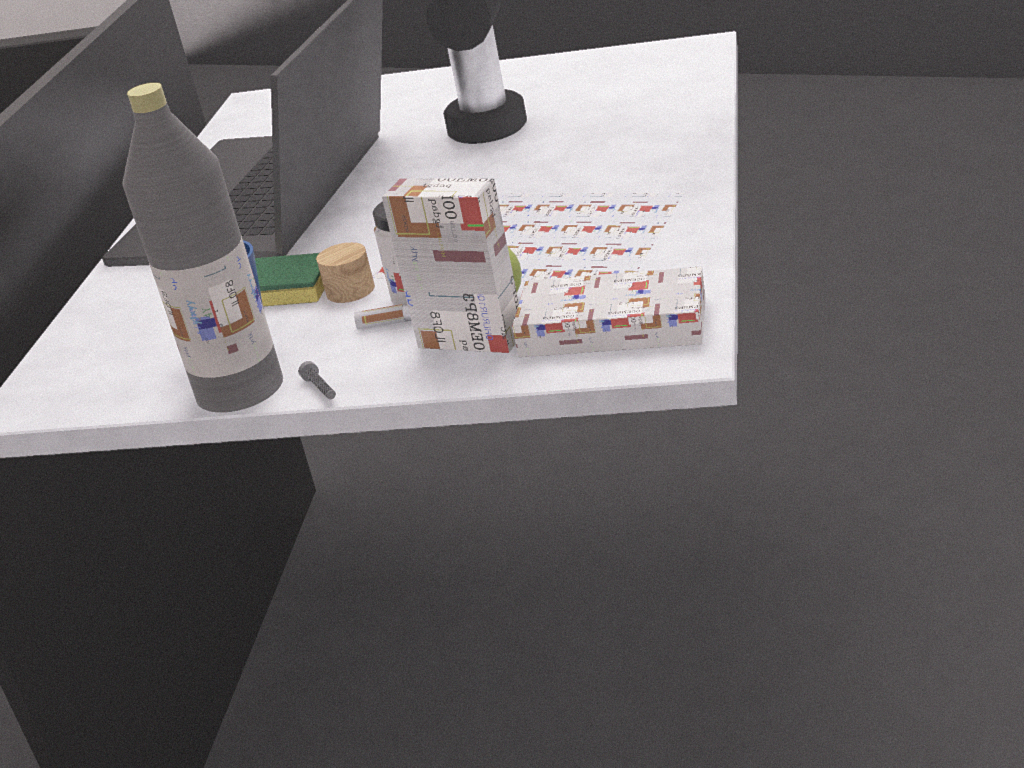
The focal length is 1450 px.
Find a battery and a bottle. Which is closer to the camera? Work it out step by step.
Battery: pixel (382, 316), depth: about 147.4 cm
Bottle: pixel (198, 259), depth: about 130.7 cm
Depths: 130.7 < 147.4
Closer to the camera: bottle
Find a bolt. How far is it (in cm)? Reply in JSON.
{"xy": [313, 376], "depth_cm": 139.3}
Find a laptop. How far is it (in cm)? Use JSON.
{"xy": [305, 136], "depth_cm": 165.6}
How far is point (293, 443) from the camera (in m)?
2.523
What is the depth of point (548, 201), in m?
1.673
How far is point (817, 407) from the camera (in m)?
2.567
